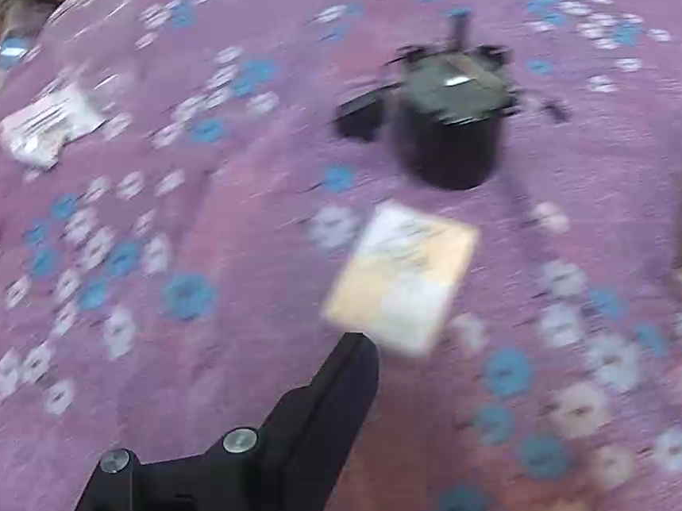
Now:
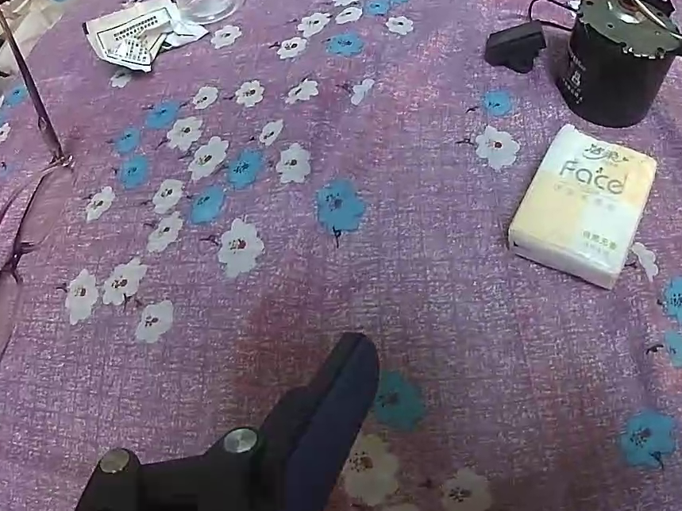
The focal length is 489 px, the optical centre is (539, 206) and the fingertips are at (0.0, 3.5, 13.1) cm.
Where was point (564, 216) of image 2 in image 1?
[369, 300]
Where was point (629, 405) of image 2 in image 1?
[440, 482]
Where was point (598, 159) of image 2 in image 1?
[408, 237]
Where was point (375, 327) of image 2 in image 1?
[217, 403]
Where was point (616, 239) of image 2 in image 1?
[423, 318]
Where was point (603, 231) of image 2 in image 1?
[408, 311]
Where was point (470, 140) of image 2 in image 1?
[309, 219]
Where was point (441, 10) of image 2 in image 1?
[299, 84]
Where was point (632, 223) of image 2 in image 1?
[440, 300]
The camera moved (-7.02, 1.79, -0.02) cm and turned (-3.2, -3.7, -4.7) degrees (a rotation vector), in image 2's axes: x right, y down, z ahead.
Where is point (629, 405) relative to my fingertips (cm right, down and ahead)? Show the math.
Match in image 1: (440, 482)
Lens distortion: too large to triangulate
Depth ≈ 17.6 cm
Right of the camera ≈ 3.5 cm
Down from the camera ≈ 7.7 cm
Offset = (right, down, depth) − fingertips = (3.5, 7.7, 17.6) − (0.0, 3.5, 13.1) = (3.5, 4.2, 4.5) cm
If I closed now, would that point be between the fingertips? no
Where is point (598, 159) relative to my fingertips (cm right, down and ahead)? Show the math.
Match in image 1: (408, 237)
Lens distortion: small
Without the rotation = (408, 237) rotated by (3.2, 3.7, 4.7) degrees = (441, 200)
Parallax in x = 441 − 598 = -157 px
Pixels from centre = 441 − 539 = -98 px
Depth = (focal length × move right − pixels from centre × move ahead) / parallax = (489 × (-7.02) − (-98) × (-0.02)) / (-157) = (-3432.78 − 1.96) / (-157) = -3434.74 / (-157) = 21.9 cm
Right of the camera = (x − centre x) × depth / focal length = (598 − 539) × 21.9 / 489 = 2.6 cm
Down from the camera = (y − centre y) × depth / focal length = (159 − 206) × 21.9 / 489 = -2.1 cm
Offset = (right, down, depth) − fingertips = (2.6, -2.1, 21.9) − (0.0, 3.5, 13.1) = (2.6, -5.6, 8.8) cm
If I closed now, would that point be between the fingertips? no
